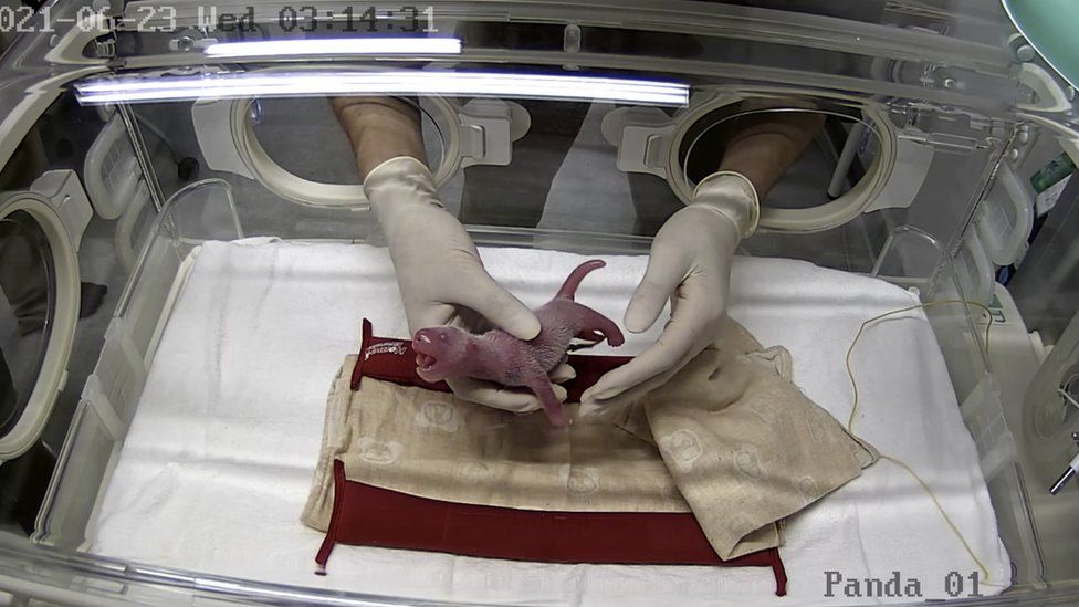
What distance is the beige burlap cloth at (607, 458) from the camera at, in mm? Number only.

819

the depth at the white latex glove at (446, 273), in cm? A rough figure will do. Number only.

79

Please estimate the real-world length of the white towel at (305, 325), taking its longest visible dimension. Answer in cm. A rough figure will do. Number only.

65

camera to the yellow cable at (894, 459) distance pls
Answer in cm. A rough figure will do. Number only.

85

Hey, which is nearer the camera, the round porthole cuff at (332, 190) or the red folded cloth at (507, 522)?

red folded cloth

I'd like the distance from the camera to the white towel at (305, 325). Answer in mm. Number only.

909

